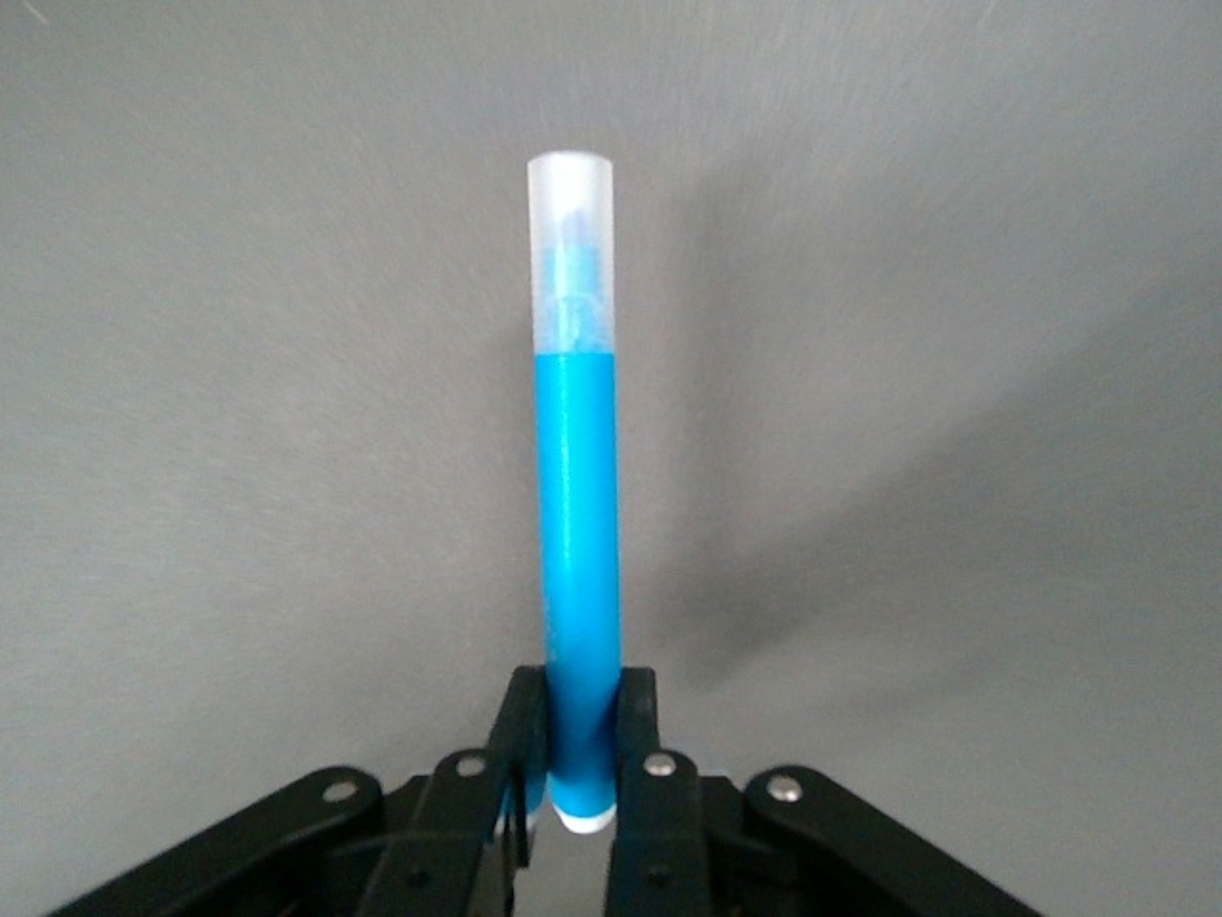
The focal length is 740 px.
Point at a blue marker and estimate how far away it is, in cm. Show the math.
Pixel: (569, 182)
Opposite edges: (570, 153), (581, 831)
Span in the image = √((581 - 570)² + (831 - 153)²) = 678 px
Physical span ≈ 13.3 cm
Distance = focal length · physical span / span in the image = 740 · 13.3 / 678 = 14.5 cm
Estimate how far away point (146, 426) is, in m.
0.199
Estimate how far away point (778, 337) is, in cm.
19.2
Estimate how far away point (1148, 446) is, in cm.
19.4
